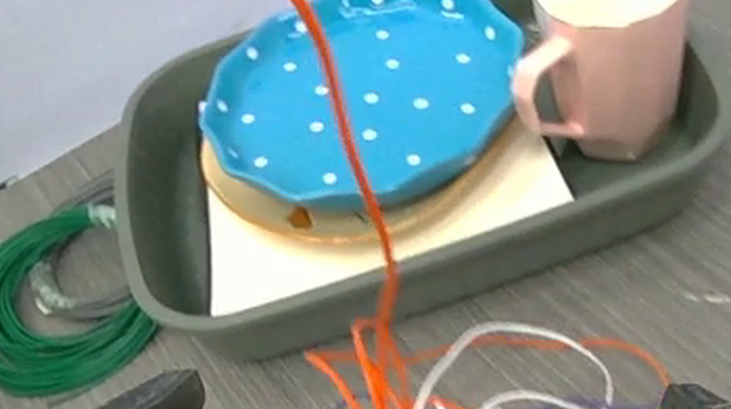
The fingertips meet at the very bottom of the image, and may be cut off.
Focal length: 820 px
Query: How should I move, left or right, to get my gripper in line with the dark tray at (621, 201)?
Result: right
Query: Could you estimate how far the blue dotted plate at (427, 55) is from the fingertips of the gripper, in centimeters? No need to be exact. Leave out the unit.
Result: 40
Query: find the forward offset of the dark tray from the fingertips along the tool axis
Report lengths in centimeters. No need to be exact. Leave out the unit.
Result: 23
